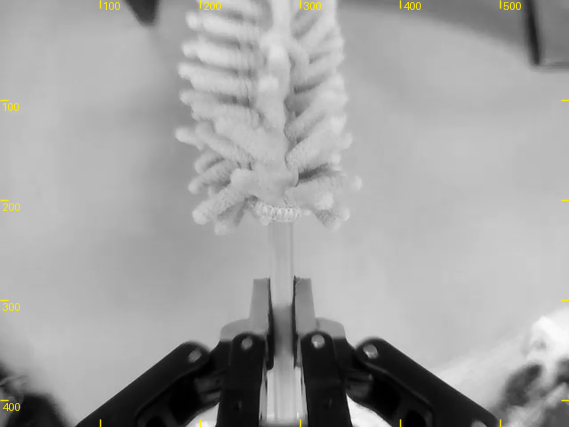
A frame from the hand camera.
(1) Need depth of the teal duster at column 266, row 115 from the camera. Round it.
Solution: 5 inches
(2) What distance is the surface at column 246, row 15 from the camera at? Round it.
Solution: 5 inches
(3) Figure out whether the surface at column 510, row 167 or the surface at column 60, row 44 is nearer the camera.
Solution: the surface at column 60, row 44
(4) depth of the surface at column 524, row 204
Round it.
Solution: 13 inches
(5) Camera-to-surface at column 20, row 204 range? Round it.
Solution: 8 inches
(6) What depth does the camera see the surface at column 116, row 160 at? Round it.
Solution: 9 inches
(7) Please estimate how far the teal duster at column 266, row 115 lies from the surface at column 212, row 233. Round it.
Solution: 6 inches
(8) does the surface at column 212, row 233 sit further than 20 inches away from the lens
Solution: no
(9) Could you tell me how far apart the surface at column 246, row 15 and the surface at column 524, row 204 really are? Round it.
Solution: 15 inches
